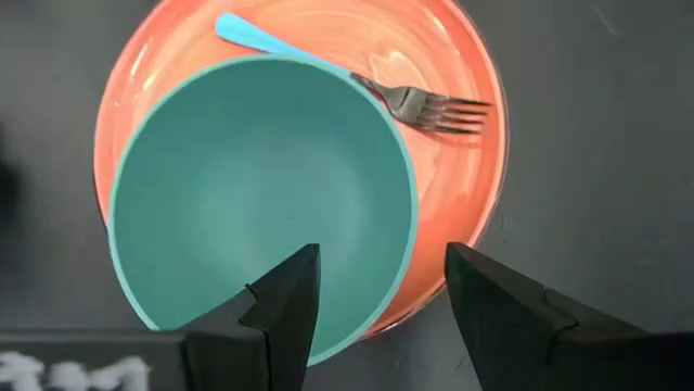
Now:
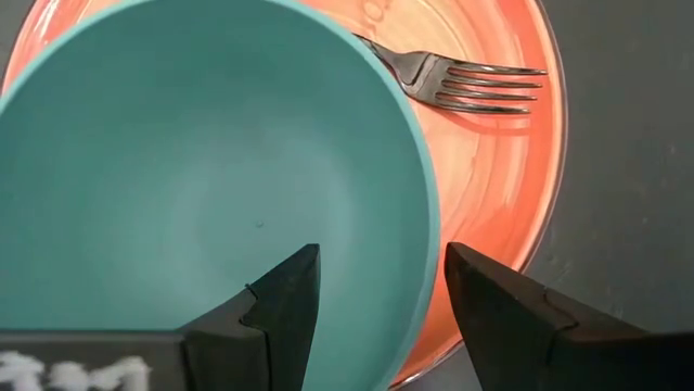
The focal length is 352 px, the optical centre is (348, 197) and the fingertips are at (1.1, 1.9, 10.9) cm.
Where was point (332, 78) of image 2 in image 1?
[341, 111]
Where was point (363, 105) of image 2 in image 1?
[361, 129]
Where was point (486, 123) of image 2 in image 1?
[451, 138]
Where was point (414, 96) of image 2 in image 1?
[400, 118]
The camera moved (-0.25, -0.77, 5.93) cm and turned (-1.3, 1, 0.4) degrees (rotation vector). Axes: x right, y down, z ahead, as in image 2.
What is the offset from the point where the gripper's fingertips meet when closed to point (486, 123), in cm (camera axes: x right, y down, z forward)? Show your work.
Match in image 1: (451, 138)
Lens distortion: small
With the camera's turn undone = (451, 138) rotated by (1.3, -1, -0.4) degrees = (444, 129)
Disparity in x = 444 - 486 = -42 px
Pixels from centre = 444 - 348 = 96 px
Depth = (focal length × move right - pixels from centre × move ahead) / disparity = (352 × (-0.25) - 96 × 5.93) / (-42) = (-88 - 569.28) / (-42) = -657.28 / (-42) = 15.6 cm
Right of the camera = (x - centre x) × depth / focal length = (486 - 348) × 15.6 / 352 = 6.1 cm
Down from the camera = (y - centre y) × depth / focal length = (123 - 197) × 15.6 / 352 = -3.3 cm
From the fingertips = (right, down, depth) - fingertips = (6.1, -3.3, 15.6) - (1.1, 1.9, 10.9) = (5.0, -5.2, 4.7) cm
Between the fingers? no
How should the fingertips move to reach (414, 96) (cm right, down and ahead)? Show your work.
Match in image 1: (400, 118)
Lens distortion: small
With the camera's turn undone = (400, 118) rotated by (1.3, -1, -0.4) degrees = (393, 109)
Disparity in x = 393 - 414 = -21 px
Pixels from centre = 393 - 348 = 45 px
Depth = (focal length × move right - pixels from centre × move ahead) / disparity = (352 × (-0.25) - 45 × 5.93) / (-21) = (-88 - 266.85) / (-21) = -354.85 / (-21) = 16.9 cm
Right of the camera = (x - centre x) × depth / focal length = (414 - 348) × 16.9 / 352 = 3.2 cm
Down from the camera = (y - centre y) × depth / focal length = (96 - 197) × 16.9 / 352 = -4.8 cm
From the fingertips = (right, down, depth) - fingertips = (3.2, -4.8, 16.9) - (1.1, 1.9, 10.9) = (2.1, -6.7, 6.0) cm
Between the fingers? no
